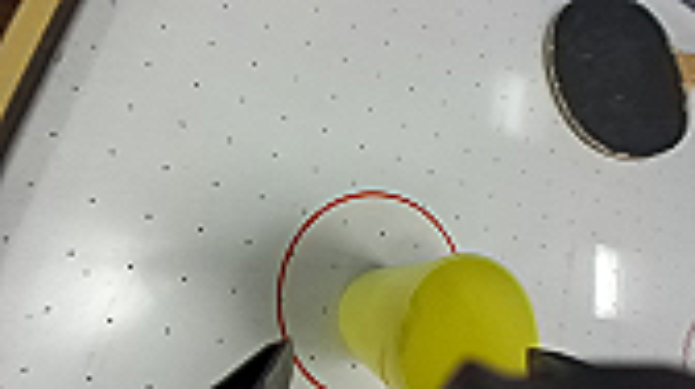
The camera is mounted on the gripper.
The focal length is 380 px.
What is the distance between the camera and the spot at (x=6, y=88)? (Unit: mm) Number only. 165
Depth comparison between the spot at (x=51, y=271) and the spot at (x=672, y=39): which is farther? spot at (x=672, y=39)
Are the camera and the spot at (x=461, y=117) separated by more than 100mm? Yes
